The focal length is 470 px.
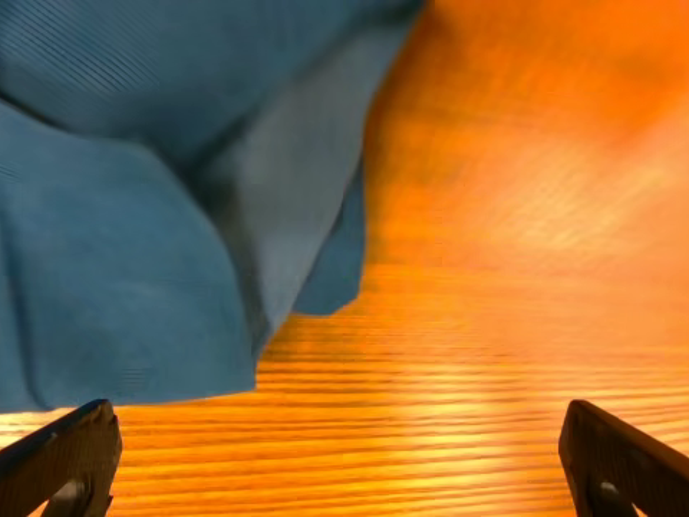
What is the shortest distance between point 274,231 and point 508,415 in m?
0.161

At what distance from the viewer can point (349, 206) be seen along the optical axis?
0.189 m

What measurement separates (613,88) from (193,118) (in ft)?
0.613

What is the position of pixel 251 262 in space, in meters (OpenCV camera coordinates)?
(-0.036, 0.001, 0.182)

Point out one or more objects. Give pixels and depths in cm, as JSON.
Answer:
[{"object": "table", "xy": [602, 158], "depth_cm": 22.2}]

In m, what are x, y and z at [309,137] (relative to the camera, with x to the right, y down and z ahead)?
(-0.013, -0.045, 0.174)

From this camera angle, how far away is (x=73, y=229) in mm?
169

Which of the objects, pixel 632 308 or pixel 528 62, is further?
pixel 632 308

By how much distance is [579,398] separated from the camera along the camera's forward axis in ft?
0.836

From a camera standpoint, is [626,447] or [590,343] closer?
[626,447]

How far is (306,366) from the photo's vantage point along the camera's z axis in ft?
0.694

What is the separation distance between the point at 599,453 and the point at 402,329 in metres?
0.138

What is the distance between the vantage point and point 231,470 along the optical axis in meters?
0.215

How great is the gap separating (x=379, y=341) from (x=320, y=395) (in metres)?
0.037

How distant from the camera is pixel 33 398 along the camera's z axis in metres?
0.179

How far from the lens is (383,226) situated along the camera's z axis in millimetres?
204

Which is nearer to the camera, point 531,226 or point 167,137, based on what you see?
point 167,137

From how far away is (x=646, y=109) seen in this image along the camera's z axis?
8.70 inches
